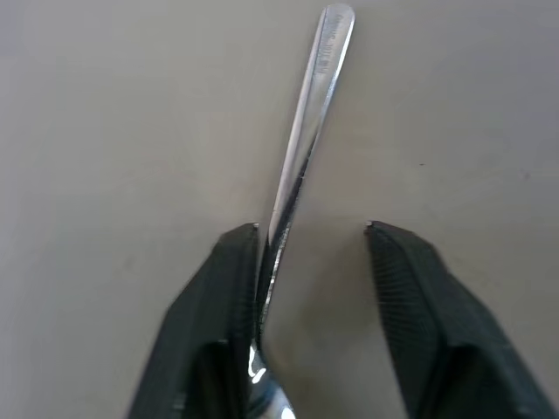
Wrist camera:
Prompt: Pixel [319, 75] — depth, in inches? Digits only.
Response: 4.3

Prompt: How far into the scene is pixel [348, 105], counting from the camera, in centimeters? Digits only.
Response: 10.9

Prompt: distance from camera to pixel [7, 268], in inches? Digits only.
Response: 4.2

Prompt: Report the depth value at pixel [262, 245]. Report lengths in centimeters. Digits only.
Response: 9.9

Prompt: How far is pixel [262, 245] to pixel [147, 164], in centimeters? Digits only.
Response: 4.8

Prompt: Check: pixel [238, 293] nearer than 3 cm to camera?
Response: no

